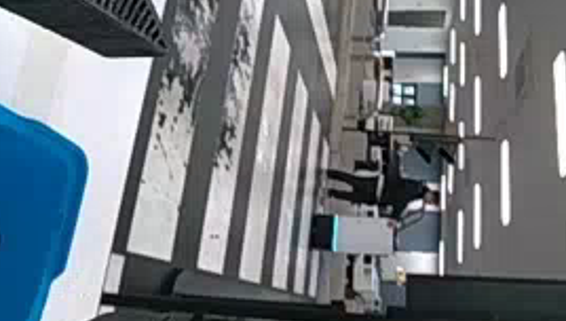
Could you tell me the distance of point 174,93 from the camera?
7.742 feet

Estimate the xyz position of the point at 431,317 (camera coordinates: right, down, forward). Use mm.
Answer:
(501, 531, 1473)

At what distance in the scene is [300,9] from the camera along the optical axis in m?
4.882

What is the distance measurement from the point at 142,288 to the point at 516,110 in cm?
590.4

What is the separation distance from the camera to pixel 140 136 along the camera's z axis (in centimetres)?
207.7

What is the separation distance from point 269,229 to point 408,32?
252.74 inches

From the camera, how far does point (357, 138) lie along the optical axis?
24.519ft

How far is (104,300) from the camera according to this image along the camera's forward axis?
1.739 metres

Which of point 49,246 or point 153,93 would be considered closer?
point 49,246

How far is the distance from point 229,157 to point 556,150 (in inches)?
137.70

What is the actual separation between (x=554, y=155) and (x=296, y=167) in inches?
107.92

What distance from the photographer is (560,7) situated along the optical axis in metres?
4.683

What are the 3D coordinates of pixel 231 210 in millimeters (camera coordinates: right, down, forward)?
(-340, 340, 3162)

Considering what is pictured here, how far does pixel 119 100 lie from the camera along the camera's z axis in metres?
0.646

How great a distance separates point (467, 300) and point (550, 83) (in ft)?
14.192

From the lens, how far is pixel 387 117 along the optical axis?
9.139 meters

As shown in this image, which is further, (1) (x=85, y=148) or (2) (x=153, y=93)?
(2) (x=153, y=93)

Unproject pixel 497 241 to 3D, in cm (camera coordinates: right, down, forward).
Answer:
(345.6, 131.0, 698.8)

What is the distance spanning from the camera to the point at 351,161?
25.957ft

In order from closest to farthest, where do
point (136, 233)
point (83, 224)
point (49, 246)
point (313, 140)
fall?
point (49, 246)
point (83, 224)
point (136, 233)
point (313, 140)

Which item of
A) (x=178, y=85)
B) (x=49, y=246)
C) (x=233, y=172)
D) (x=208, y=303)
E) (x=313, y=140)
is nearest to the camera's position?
(x=49, y=246)

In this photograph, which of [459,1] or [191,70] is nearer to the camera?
[191,70]

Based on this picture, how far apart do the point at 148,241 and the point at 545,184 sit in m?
4.391
